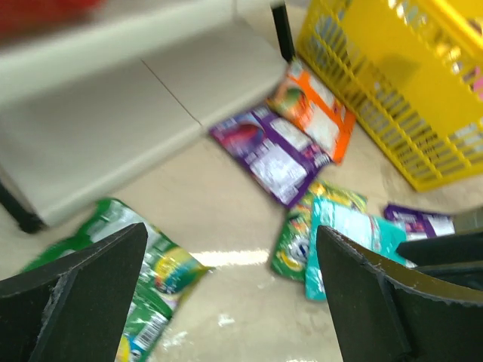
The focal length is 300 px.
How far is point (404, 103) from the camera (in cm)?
46.4
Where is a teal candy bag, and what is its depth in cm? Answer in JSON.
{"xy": [379, 235], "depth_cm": 42.0}
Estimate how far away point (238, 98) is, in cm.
46.6
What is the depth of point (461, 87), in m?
0.386
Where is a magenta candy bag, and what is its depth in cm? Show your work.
Location: (282, 158)
Opposite edges: (235, 116), (309, 183)
Apparent size = √((309 - 235)² + (183 - 116)²) = 100 px
Actual size ≈ 15.2 cm
Distance from the camera = focal length × actual size / apparent size = 300 × 15.2 / 100 = 45.6 cm
